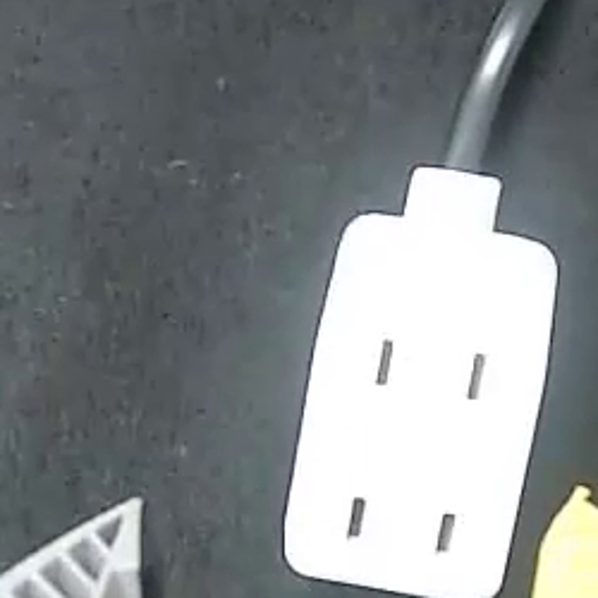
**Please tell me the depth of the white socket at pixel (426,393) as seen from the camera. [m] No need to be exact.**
0.14 metres

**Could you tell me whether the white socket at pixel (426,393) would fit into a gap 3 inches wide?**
Yep

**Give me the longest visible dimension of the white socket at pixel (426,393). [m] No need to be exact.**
0.06 metres

